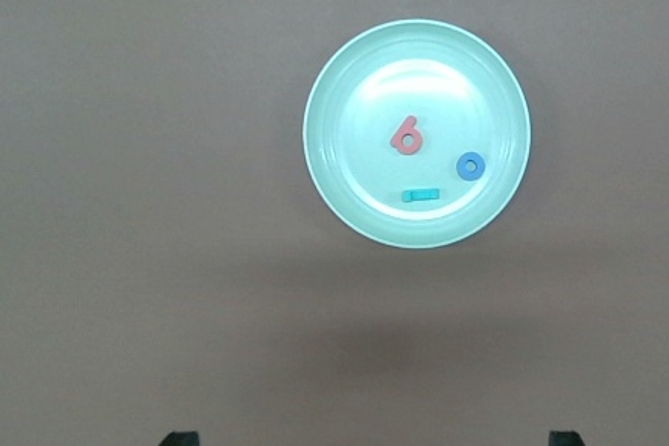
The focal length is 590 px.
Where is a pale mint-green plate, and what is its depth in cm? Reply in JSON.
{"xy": [424, 187], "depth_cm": 53.5}
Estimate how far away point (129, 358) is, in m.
0.57
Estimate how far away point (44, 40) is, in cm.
52.4
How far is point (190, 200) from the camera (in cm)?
54.6
